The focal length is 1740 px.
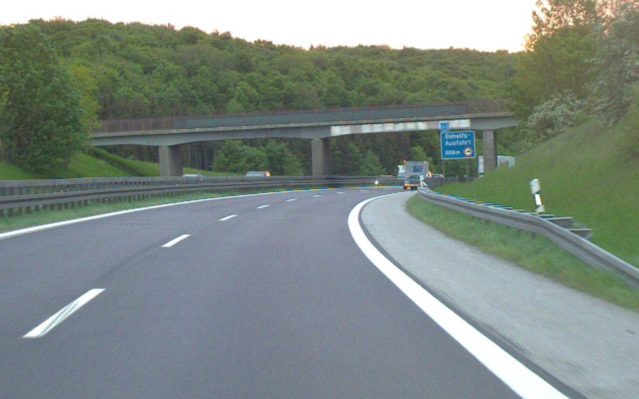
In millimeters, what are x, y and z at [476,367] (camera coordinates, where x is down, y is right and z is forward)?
(1290, 1207, 13435)

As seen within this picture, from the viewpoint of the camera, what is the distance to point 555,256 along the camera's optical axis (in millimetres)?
26500

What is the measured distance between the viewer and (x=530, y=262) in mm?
27389

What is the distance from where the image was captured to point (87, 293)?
2041 cm

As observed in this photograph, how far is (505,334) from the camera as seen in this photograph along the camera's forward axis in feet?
52.4

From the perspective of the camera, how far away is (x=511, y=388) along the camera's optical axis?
40.1 ft

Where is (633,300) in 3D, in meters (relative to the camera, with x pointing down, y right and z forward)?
(1.12, 3.51, 19.54)

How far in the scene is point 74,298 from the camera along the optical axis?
63.9ft

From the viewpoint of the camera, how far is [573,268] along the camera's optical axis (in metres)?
24.5

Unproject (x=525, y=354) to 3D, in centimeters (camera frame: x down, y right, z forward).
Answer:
(126, 169, 1428)

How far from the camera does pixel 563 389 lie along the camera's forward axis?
12.2 metres

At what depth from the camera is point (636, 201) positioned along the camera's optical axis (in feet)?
131
